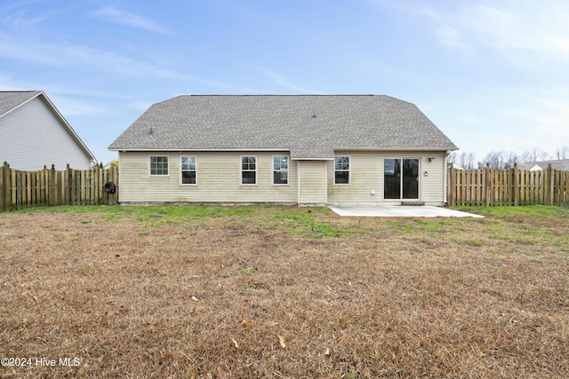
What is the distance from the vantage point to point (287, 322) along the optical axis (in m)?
2.66

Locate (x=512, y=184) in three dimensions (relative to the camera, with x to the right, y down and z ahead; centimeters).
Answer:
(1107, -26, 1371)

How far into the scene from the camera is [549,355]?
7.27 ft

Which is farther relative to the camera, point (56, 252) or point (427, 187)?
point (427, 187)

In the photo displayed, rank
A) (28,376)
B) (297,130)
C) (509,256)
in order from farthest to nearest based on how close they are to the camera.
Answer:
(297,130), (509,256), (28,376)

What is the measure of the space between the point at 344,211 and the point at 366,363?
963cm

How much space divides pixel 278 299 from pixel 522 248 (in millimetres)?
5356

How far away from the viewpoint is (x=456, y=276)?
3963 mm

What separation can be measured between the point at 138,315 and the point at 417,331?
264cm

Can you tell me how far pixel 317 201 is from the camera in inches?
540

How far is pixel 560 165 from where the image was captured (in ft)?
170

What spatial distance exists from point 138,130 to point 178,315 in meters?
14.9

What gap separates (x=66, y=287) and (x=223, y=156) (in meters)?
11.3

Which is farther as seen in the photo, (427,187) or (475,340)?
(427,187)

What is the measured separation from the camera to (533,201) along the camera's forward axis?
1374 cm

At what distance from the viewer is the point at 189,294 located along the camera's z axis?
10.9 feet

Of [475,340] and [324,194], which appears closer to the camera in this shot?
[475,340]

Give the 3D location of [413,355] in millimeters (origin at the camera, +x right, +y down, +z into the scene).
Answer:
(998, 1283, 2180)

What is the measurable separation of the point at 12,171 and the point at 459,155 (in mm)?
88399

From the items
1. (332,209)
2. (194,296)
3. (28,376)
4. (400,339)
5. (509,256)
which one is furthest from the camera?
(332,209)

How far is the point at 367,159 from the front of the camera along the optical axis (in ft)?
46.8

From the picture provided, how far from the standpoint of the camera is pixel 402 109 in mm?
17500

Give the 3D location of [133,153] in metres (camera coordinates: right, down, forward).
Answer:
(-7.65, -1.81, 14.34)
